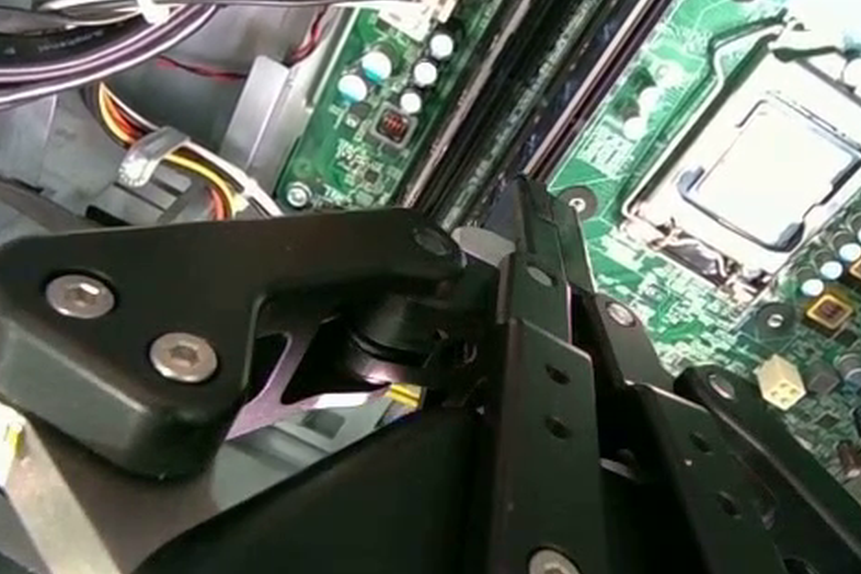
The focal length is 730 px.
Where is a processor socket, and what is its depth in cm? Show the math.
Position in the image: (784, 146)
Edges: (679, 262), (838, 83)
Size in the image = sqrt((838 - 679)**2 + (262 - 83)**2) = 239 px
Actual size ~ 6.6 cm
Distance from the camera = focal length * actual size / size in the image = 730 * 6.6 / 239 = 20.2 cm
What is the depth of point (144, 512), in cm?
6.9
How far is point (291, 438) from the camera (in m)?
0.304
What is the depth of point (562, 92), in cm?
19.2
